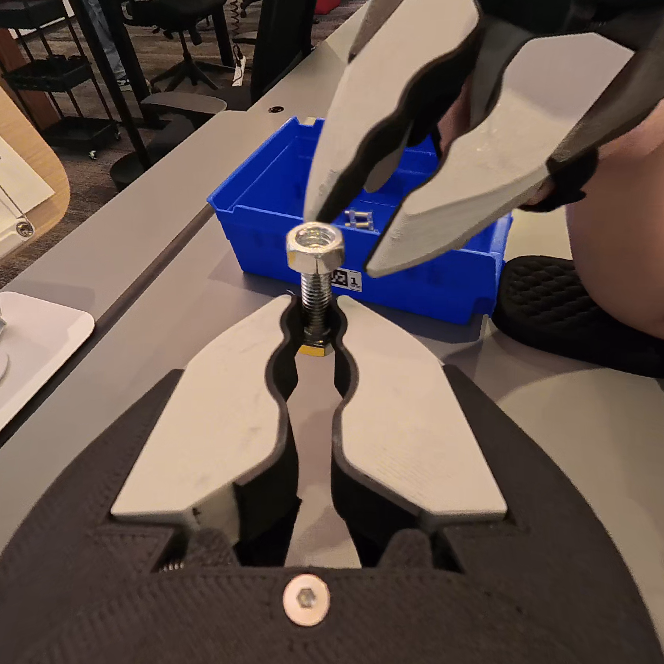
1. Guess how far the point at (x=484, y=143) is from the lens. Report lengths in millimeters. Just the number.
112
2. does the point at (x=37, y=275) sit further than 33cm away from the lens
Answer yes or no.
yes
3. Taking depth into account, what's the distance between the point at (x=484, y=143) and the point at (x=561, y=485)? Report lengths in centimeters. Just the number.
9.1
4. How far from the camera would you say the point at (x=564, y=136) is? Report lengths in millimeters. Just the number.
109
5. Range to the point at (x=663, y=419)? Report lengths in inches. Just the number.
13.3
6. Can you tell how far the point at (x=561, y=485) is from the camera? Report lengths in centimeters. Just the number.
7.0
